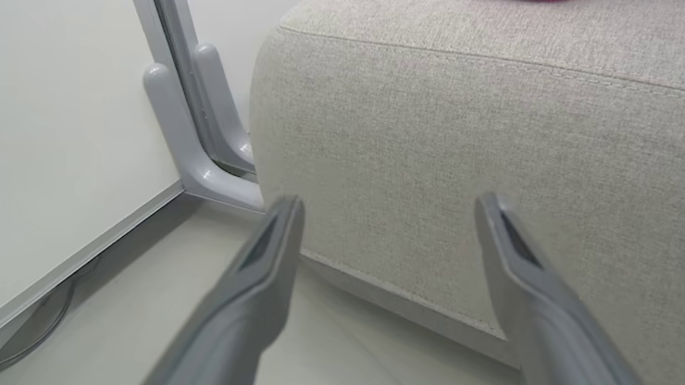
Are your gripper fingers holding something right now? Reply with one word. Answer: No
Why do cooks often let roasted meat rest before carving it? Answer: Resting helps the meat keep more of its juices when it is cut.
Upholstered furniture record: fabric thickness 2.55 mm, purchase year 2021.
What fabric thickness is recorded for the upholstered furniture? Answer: 2.55 mm
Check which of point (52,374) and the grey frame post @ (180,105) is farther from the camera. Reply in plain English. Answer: Between point (52,374) and the grey frame post @ (180,105), the one lying at greater depth is the grey frame post @ (180,105).
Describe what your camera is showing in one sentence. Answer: Two grey gripper fingers point toward a piece of light beige upholstered furniture on a pale floor, with white panels and grey frame parts on the left.
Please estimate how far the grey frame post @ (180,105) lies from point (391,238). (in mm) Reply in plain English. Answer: Straight-line distance, the grey frame post @ (180,105) to point (391,238): 398 mm.
